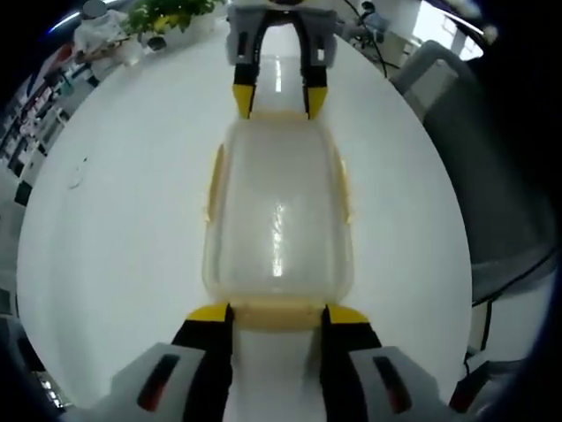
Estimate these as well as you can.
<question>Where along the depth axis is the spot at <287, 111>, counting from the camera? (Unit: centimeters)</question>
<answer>20.0 centimeters</answer>
